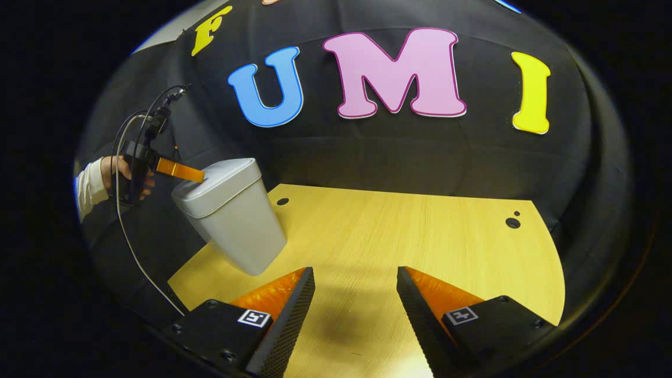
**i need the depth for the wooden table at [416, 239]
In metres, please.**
It's 0.442 metres away.

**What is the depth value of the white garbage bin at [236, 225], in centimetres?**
I'd estimate 37.4 centimetres.

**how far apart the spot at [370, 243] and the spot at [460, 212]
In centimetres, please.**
roughly 30.5 centimetres

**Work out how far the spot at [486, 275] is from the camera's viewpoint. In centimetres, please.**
Its depth is about 27.6 centimetres.

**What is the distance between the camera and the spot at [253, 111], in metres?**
Approximately 0.612 metres.

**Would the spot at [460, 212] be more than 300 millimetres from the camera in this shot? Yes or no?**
yes

